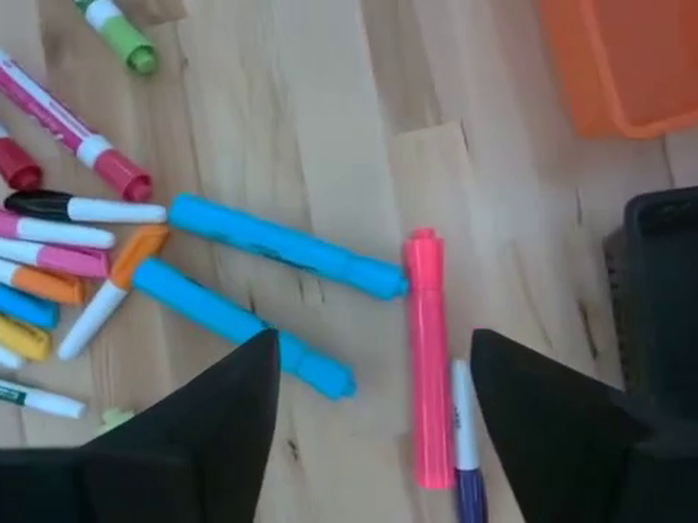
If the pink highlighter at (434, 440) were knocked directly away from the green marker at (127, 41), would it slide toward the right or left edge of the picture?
Right.
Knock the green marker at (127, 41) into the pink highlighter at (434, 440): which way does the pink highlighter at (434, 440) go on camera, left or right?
Right.
